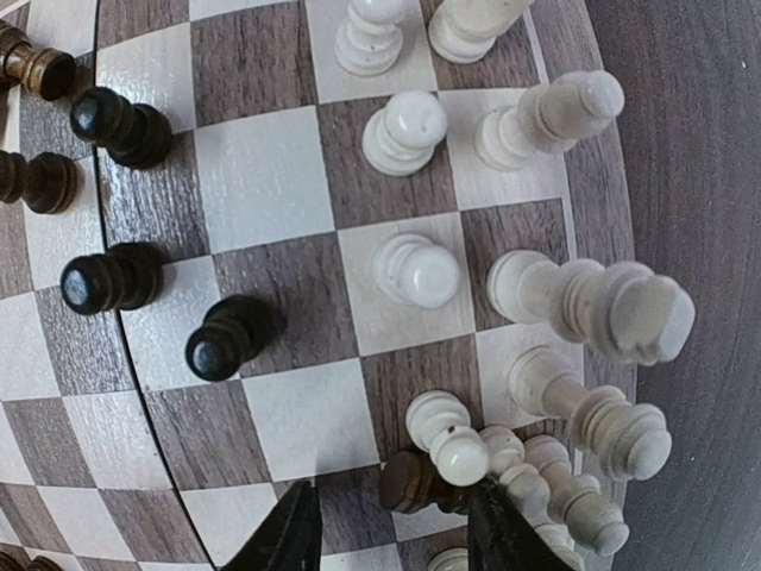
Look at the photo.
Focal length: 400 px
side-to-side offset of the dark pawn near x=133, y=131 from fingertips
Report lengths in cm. 5.4 cm left, more or less.
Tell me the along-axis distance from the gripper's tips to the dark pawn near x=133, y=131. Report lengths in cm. 1.2 cm or so.
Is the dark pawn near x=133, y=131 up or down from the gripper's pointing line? Move the gripper up.
